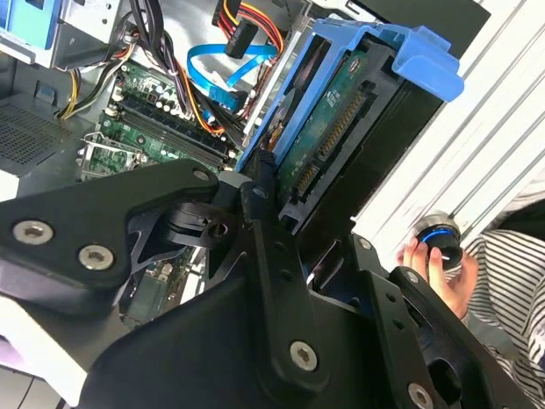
### Estimate the distance between the camera and the spot at (491,376). Use cm.
around 8.5 cm

### Work out how far the spot at (381,235) is from the spot at (73,129). Use cm.
around 43.2 cm

### Looking at this photo, is the spot at (171,147) or the spot at (381,235) farther from where the picture was taken?
the spot at (381,235)

### Does the spot at (197,35) fall at a range of less than 30 cm from the camera? Answer yes or no.
no

### From the camera's point of view, which is nearer: the spot at (216,88) or the spot at (73,129)?
the spot at (216,88)

### Could you check if the spot at (457,397) is closer to the camera than 4 cm? Answer yes or no.
no

### How far is it from the spot at (171,147) over to the spot at (491,376)? Use cm.
around 40.1 cm

